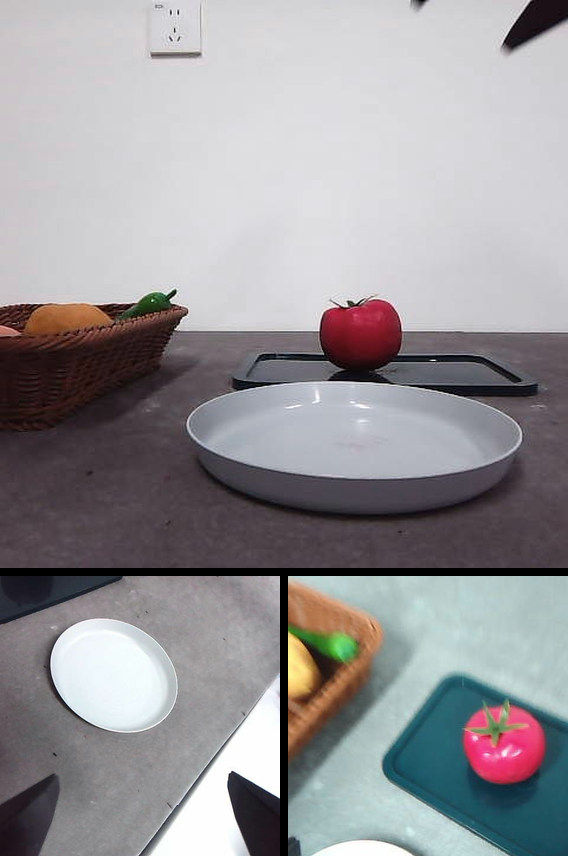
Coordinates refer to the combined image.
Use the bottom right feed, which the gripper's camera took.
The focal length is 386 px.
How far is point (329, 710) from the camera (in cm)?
46.3
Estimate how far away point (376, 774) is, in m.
0.444
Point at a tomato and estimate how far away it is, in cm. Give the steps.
Location: (502, 744)
Opposite edges: (465, 753), (545, 735)
Apparent size = sqrt((545 - 465)^2 + (753 - 735)^2) = 82 px
Physical size ≈ 7.8 cm
Distance from the camera = focal length * physical size / apparent size = 386 * 7.8 / 82 = 36.7 cm
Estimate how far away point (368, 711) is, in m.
0.484
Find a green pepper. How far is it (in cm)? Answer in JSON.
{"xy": [334, 645], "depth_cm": 43.6}
